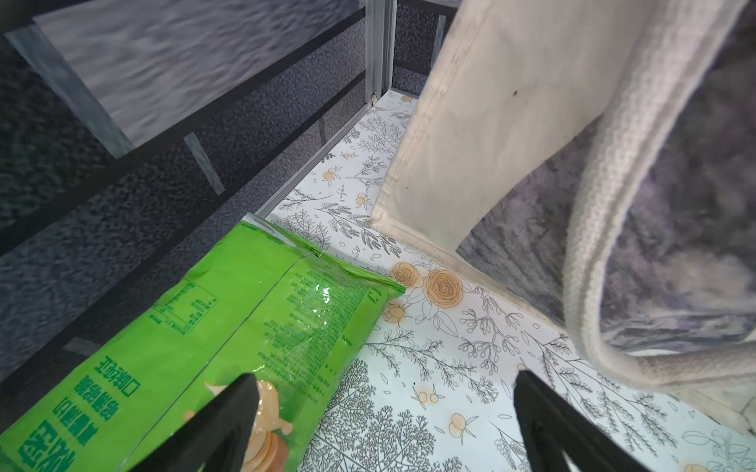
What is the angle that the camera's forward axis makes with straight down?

34 deg

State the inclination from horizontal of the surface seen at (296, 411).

30 deg

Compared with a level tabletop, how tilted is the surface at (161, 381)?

6 deg

